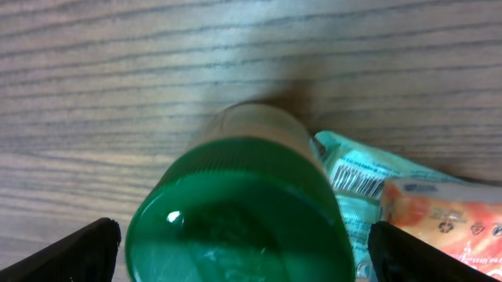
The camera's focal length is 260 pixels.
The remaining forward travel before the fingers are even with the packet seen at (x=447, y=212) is 15 mm.
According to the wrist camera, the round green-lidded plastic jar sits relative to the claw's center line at 25 mm up.
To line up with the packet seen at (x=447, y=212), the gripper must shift right.
